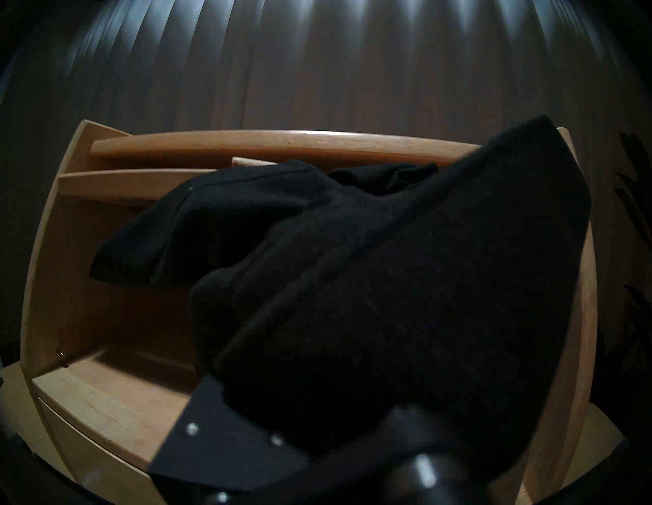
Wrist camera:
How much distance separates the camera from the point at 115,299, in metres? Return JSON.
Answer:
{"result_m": 0.23}
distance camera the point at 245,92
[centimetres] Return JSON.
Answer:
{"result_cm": 98}
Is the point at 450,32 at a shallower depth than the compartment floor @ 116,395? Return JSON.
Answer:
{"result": false}
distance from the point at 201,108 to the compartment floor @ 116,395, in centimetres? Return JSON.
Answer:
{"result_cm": 116}
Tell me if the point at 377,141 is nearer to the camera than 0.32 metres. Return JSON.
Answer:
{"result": true}
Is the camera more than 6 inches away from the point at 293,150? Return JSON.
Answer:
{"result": true}
